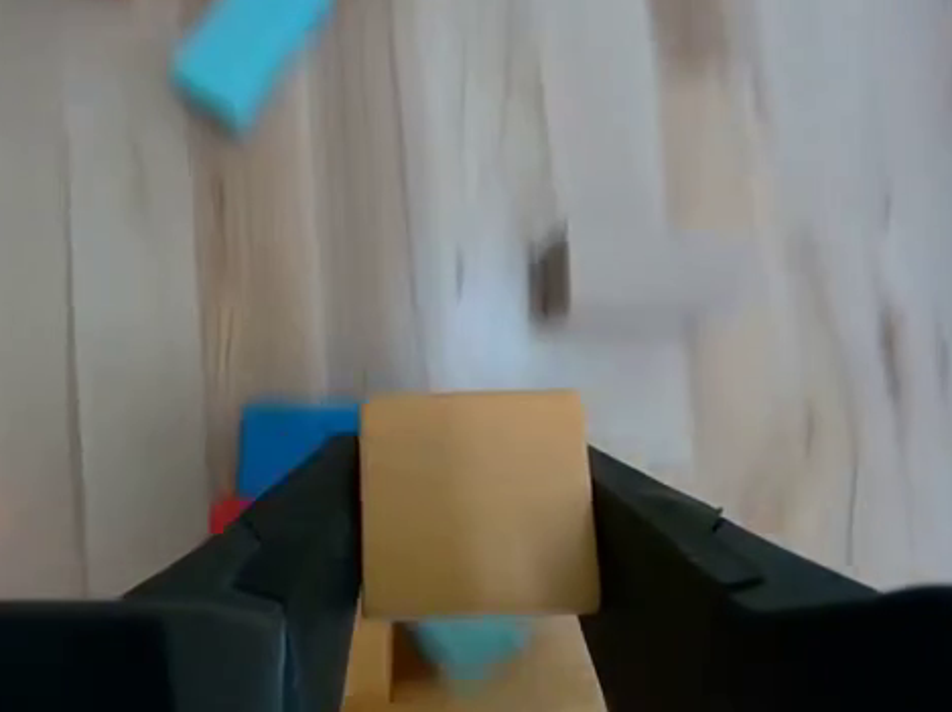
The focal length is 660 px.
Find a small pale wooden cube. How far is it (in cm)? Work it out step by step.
Position in the image: (473, 457)
Endpoints: (362, 507), (592, 501)
Size in pixels = sqrt((592 - 362)**2 + (507 - 501)**2) = 230 px
Physical size ~ 3.0 cm
Distance from the camera = focal length * physical size / size in pixels = 660 * 3.0 / 230 = 8.6 cm
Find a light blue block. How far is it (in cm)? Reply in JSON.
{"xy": [248, 39], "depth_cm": 22.5}
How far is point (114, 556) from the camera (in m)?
0.22
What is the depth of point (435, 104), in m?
0.24
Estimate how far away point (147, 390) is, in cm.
22.9
